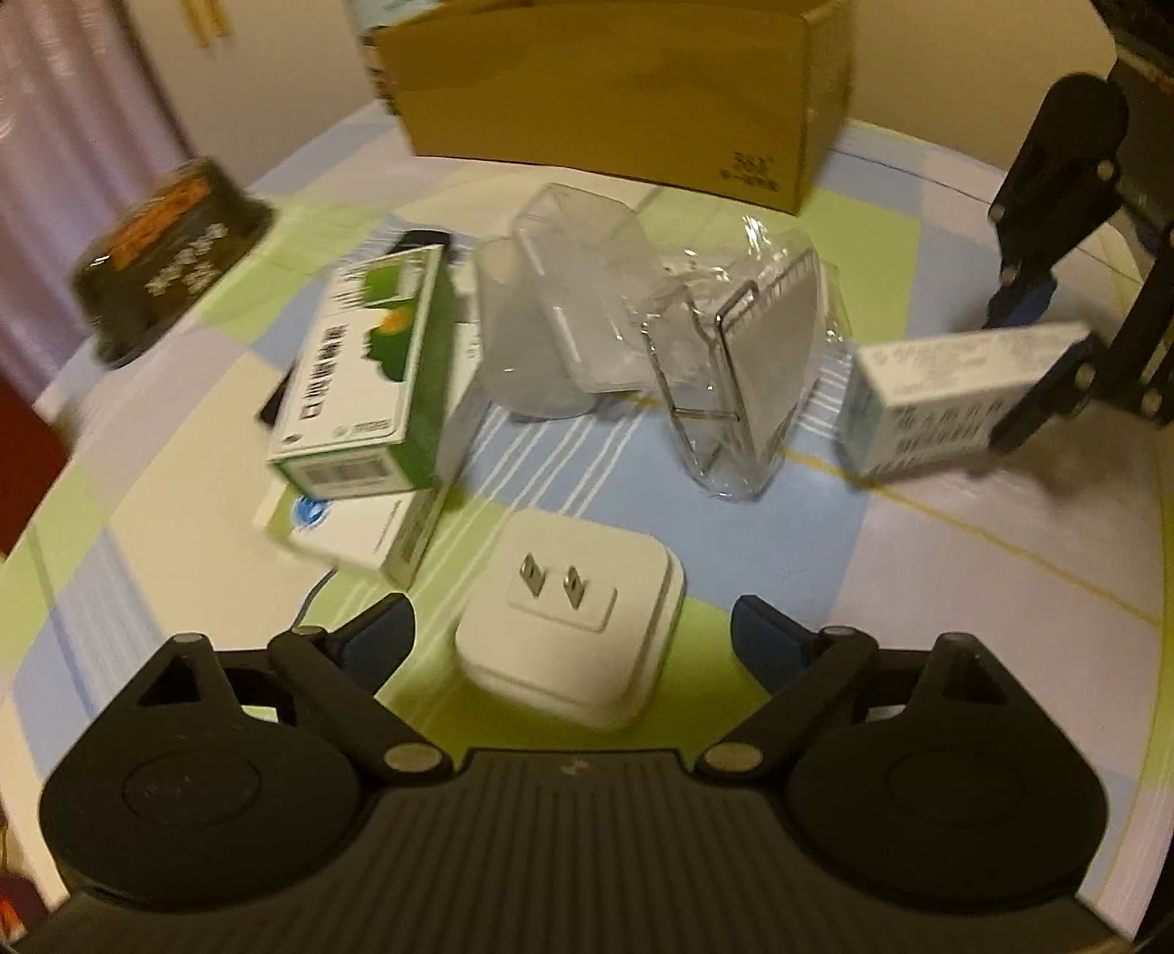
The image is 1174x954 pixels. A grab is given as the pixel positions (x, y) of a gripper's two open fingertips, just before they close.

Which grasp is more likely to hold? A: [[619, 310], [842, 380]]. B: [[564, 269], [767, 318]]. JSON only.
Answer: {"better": "A", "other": "finger_hits_object"}

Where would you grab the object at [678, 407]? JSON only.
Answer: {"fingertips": [[635, 299], [830, 396]]}

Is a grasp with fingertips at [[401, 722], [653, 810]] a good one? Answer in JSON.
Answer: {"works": false, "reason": "misses"}

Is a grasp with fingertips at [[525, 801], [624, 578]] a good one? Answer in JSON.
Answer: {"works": false, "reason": "finger_hits_object"}

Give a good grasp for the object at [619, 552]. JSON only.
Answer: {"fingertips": [[461, 592], [700, 657]]}

